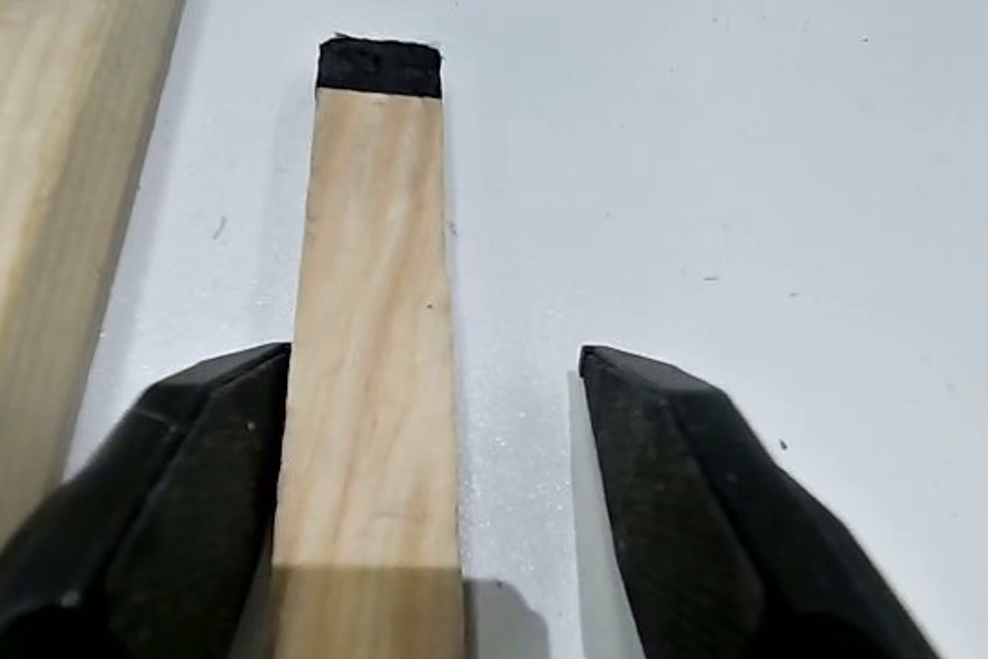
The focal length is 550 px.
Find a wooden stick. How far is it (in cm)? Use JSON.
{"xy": [366, 576], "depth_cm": 7.4}
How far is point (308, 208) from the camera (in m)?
0.095
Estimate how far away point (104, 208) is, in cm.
10.0
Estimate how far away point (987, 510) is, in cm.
10.0
